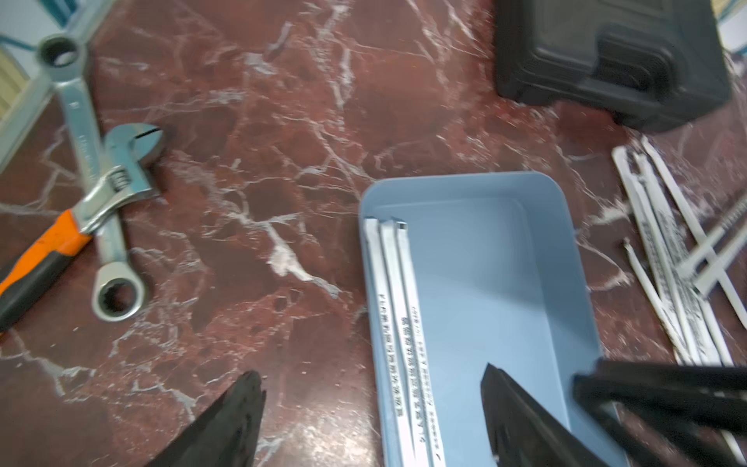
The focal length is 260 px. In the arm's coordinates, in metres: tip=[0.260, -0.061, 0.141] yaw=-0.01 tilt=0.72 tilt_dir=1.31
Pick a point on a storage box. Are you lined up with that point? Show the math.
Storage box: pixel (493, 283)
Where the gripper would land if lowered vertically: (340, 332)
Offset right in the picture ≈ 0.141 m
Offset up in the picture ≈ 0.037 m
Picture right, in the arm's axes = (cos(yaw), sin(yaw)) = (cos(-0.01), sin(-0.01)) = (1.000, -0.010)
Picture up, in the arm's axes = (-sin(yaw), cos(yaw)) = (0.010, 1.000)
Move = offset right × picture right + offset up × picture up = 0.141 × (1.000, -0.010) + 0.037 × (0.010, 1.000) = (0.141, 0.036) m
Target = tip + move = (0.260, -0.061) + (0.141, 0.036) = (0.401, -0.025) m
Length of the move = √(0.141² + 0.036²) = 0.146 m
Lined up (within 0.02 m)? 0.146 ≥ 0.02, so no
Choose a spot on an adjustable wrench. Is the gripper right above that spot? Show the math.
Adjustable wrench: pixel (118, 174)
Where the gripper would land if lowered vertically: (340, 332)
Offset right in the picture ≈ -0.171 m
Offset up in the picture ≈ 0.114 m
Picture right, in the arm's axes = (cos(yaw), sin(yaw)) = (cos(-0.01), sin(-0.01)) = (1.000, -0.010)
Picture up, in the arm's axes = (-sin(yaw), cos(yaw)) = (0.010, 1.000)
Move = offset right × picture right + offset up × picture up = -0.171 × (1.000, -0.010) + 0.114 × (0.010, 1.000) = (-0.170, 0.116) m
Target = tip + move = (0.260, -0.061) + (-0.170, 0.116) = (0.090, 0.055) m
Length of the move = √((-0.170)² + 0.116²) = 0.206 m
Lined up (within 0.02 m)? 0.206 ≥ 0.02, so no
